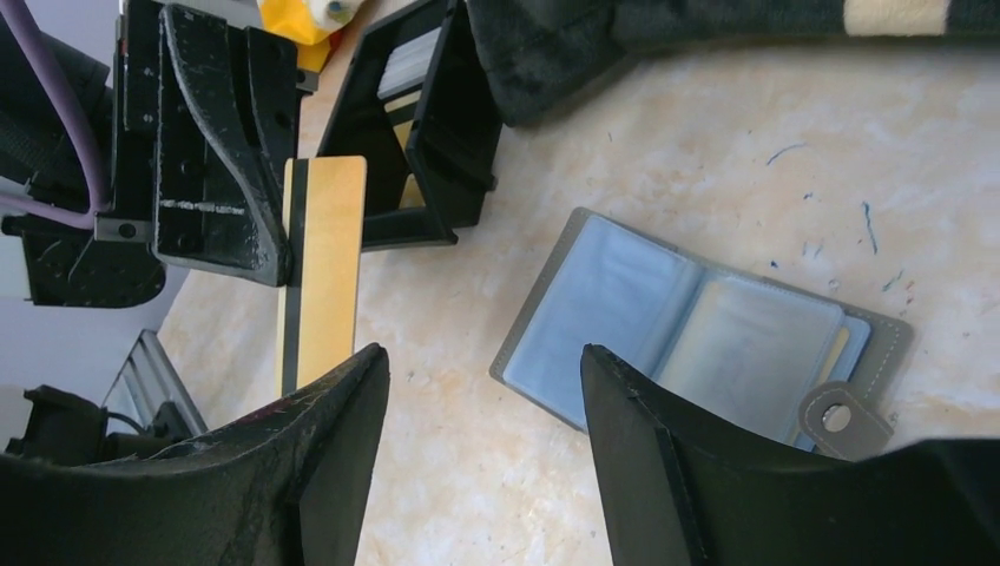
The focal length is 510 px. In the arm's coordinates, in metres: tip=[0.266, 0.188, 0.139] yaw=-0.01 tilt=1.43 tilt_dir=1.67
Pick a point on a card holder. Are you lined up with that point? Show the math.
Card holder: pixel (730, 336)
Going straight down, the gripper lands at: (651, 439)
Gap right in the picture ~ 0.047 m
Gap up in the picture ~ 0.036 m
Picture right, in the arm's axes = (cos(yaw), sin(yaw)) = (cos(-0.01), sin(-0.01)) = (1.000, -0.010)
Picture up, in the arm's axes = (-sin(yaw), cos(yaw)) = (0.010, 1.000)
Move = gap right * picture right + gap up * picture up = 0.047 * (1.000, -0.010) + 0.036 * (0.010, 1.000) = (0.047, 0.036) m
Target = tip + move = (0.266, 0.188) + (0.047, 0.036) = (0.313, 0.224) m
Distance to move = sqrt(0.047**2 + 0.036**2) = 0.059 m
Lined up (within 0.02 m)? 0.059 >= 0.02, so no
